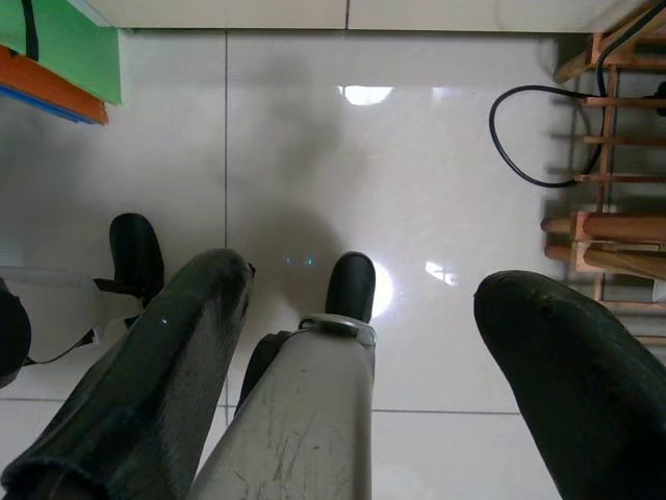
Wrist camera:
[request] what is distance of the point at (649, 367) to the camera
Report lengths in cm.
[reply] 6 centimetres
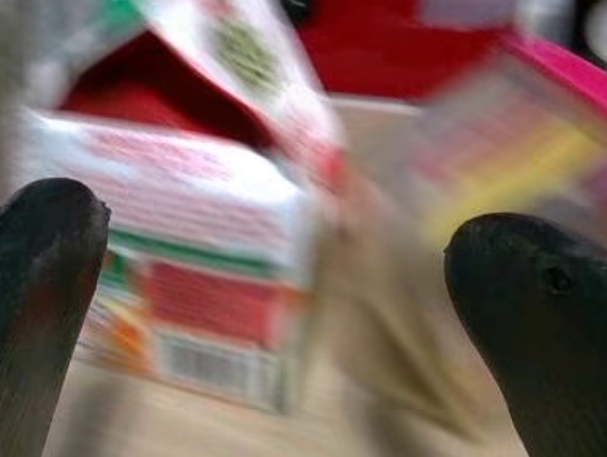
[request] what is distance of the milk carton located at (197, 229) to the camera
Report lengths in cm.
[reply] 14 centimetres
